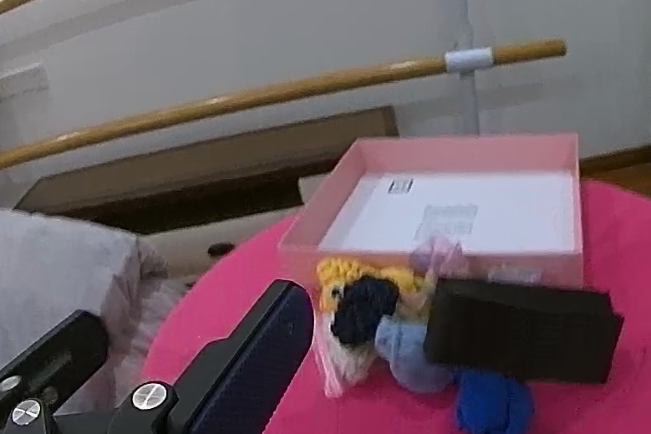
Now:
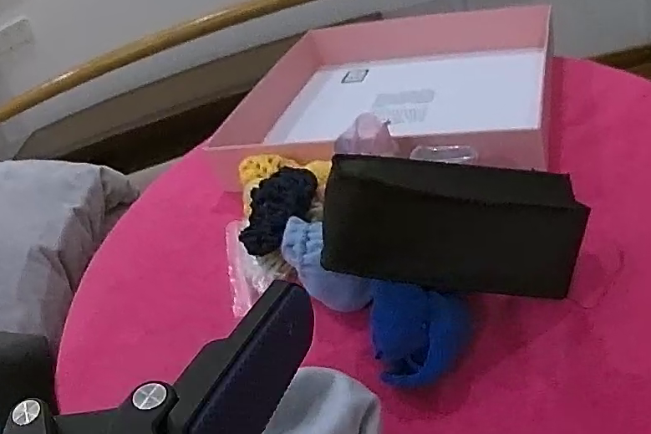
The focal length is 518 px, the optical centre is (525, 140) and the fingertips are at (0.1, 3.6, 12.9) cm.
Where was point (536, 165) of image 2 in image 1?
[583, 284]
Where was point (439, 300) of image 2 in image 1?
[516, 385]
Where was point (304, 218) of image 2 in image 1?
[394, 319]
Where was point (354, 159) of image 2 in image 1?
[454, 281]
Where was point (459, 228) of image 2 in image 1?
[534, 333]
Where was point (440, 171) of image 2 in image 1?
[517, 290]
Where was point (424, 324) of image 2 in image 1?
[505, 403]
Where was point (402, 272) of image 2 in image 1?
[486, 364]
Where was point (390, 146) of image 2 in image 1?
[463, 263]
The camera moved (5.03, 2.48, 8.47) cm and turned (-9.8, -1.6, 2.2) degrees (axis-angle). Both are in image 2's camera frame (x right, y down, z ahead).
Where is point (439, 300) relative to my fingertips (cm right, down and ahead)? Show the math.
Same point in image 1: (516, 385)
Lens distortion: large, but it mostly cancels out here
Without the rotation = (516, 385) rotated by (9.8, 1.6, -2.2) degrees = (538, 284)
Shift in x = 538 - 439 = 99 px
Pixels from centre = 538 - 525 = 13 px
Depth = (focal length × move right - pixels from centre × move ahead) / shift = (518 × 5.03 - 13 × 8.47) / 99 = (2605.54 - 110.11) / 99 = 2495.43 / 99 = 25.2 cm
Right of the camera ≈ -4.4 cm
Down from the camera ≈ 8.2 cm
Offset = (right, down, depth) - fingertips = (-4.4, 8.2, 25.2) - (0.1, 3.6, 12.9) = (-4.5, 4.6, 12.3) cm
If I closed now, would that point be between the fingertips? no
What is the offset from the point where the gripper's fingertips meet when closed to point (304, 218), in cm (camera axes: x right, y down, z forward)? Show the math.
Same point in image 1: (394, 319)
Lens distortion: large, but it mostly cancels out here
Without the rotation = (394, 319) rotated by (9.8, 1.6, -2.2) degrees = (420, 228)
Shift in x = 420 - 304 = 116 px
Pixels from centre = 420 - 525 = -105 px
Depth = (focal length × move right - pixels from centre × move ahead) / shift = (518 × 5.03 - (-105) × 8.47) / 116 = (2605.54 - (-889.35)) / 116 = 3494.89 / 116 = 30.1 cm
Right of the camera ≈ -13.9 cm
Down from the camera ≈ 4.9 cm
Offset = (right, down, depth) - fingertips = (-13.9, 4.9, 30.1) - (0.1, 3.6, 12.9) = (-14.0, 1.3, 17.2) cm
If I closed now, would that point be between the fingertips? no
